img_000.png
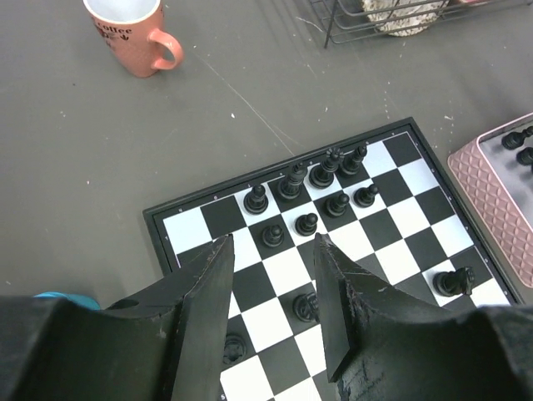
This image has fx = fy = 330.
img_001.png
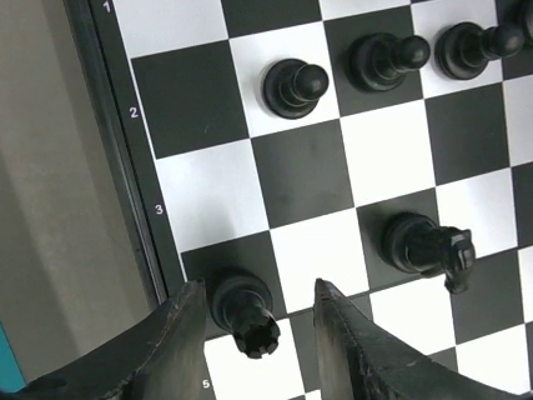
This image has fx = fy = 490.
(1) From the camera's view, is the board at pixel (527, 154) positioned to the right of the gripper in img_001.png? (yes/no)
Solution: yes
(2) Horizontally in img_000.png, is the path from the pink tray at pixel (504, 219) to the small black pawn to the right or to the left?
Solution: left
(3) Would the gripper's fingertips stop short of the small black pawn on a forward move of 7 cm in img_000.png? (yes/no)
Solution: yes
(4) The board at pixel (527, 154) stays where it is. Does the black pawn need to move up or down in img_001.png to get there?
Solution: down
